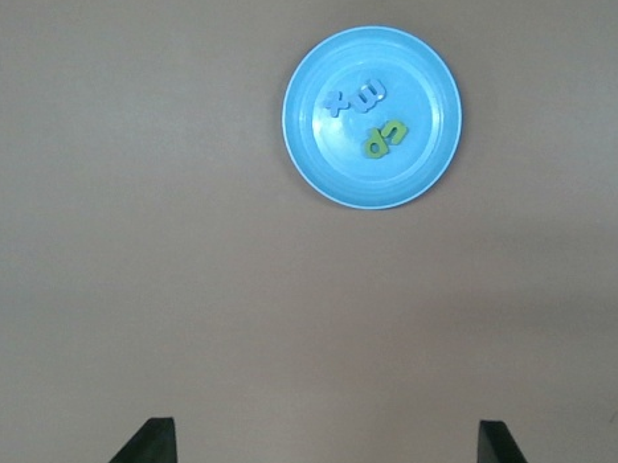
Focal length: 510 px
The range from the camera to the blue plate at 421,80 is 574 mm.
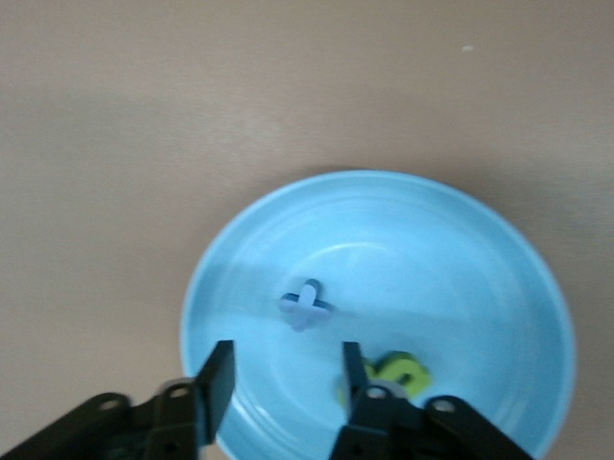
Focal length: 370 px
The range from the camera to the blue plate at 384,250 is 200 mm.
